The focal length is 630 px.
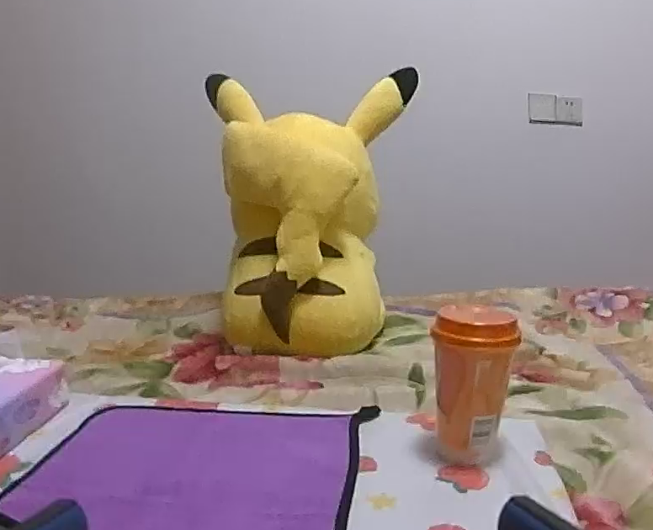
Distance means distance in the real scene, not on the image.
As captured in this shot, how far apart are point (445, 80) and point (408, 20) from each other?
0.21 meters

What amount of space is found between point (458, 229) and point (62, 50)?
4.657 ft

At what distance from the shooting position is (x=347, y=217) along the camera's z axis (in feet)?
3.06

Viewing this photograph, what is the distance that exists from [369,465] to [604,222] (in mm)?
1548

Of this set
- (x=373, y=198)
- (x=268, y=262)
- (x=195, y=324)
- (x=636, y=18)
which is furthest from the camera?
(x=636, y=18)

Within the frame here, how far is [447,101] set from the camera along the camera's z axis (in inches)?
71.29

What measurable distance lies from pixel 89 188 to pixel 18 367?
1462 mm

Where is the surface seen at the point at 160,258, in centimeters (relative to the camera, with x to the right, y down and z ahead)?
(-53.8, -2.8, 198.2)

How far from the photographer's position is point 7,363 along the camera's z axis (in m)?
0.63

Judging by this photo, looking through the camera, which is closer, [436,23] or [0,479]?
[0,479]

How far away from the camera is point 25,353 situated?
91.1 cm

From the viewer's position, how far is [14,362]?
633 millimetres

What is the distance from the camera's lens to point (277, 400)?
743 mm

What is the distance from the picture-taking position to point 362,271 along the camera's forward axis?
941 millimetres

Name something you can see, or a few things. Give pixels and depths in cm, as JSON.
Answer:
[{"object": "towel", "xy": [193, 479], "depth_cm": 50.6}]

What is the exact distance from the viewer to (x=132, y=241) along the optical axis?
198.1 cm

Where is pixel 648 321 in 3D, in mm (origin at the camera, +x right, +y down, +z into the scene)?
(568, 83, 993)

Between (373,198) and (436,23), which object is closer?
(373,198)
